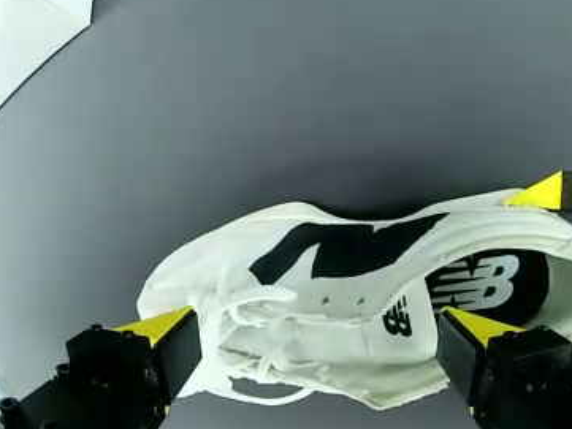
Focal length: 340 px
**Question:** From this vantage point, how far off is pixel (376,15) (millimetres)? No need to be exact. Leave out the unit.
**Answer:** 209

**Question:** Is pixel (328,21) set back farther from the camera than pixel (512,122)? (Y/N)
**Answer:** Y.

**Question:** Tell me whether pixel (240,159) is closer to the camera than pixel (417,72). (Y/N)
**Answer:** N.

**Question:** Find the depth of pixel (246,18). Use millimetres. No need to be exact. Leave out the unit.
**Answer:** 240

**Question:** How far back from the lens is pixel (148,261) (millimetres)? No need to be exact. Leave out the unit.
**Answer:** 278

**Question:** How far from pixel (328,21) is pixel (376,15) (millimetres)? No need to be exact. Leave out the unit.
**Answer:** 36

